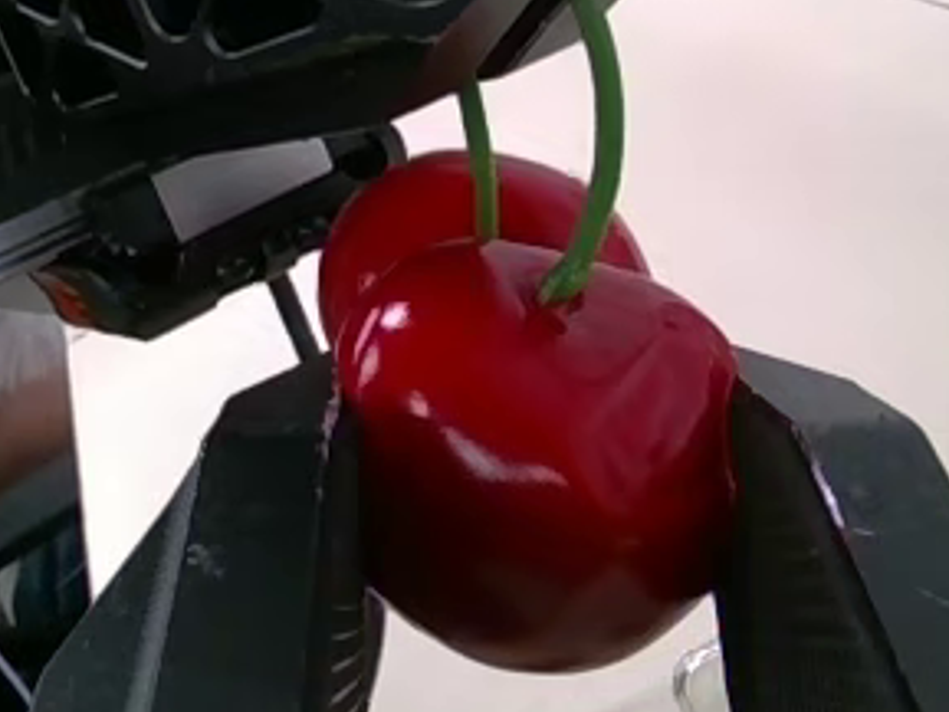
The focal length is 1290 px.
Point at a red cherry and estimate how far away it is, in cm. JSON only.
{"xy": [546, 470], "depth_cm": 7.9}
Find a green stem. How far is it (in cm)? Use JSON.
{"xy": [602, 198], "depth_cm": 8.5}
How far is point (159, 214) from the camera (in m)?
0.121
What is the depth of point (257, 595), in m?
0.064
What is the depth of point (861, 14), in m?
0.504
